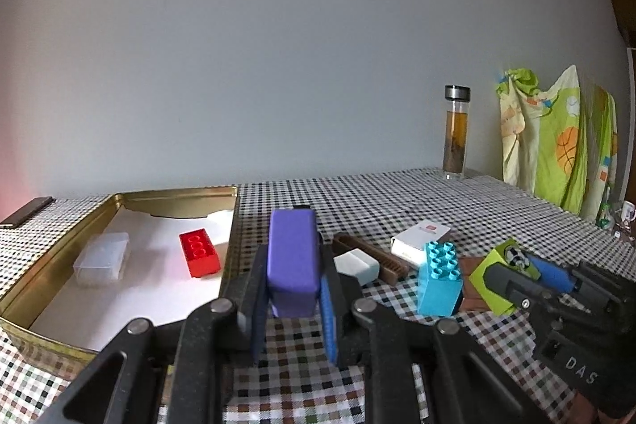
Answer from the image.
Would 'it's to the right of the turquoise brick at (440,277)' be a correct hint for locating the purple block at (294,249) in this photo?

no

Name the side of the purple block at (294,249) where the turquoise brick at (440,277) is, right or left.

right

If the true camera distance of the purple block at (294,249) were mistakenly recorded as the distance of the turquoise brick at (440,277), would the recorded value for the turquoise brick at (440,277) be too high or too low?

too low

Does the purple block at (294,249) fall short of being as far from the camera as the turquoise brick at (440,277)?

yes

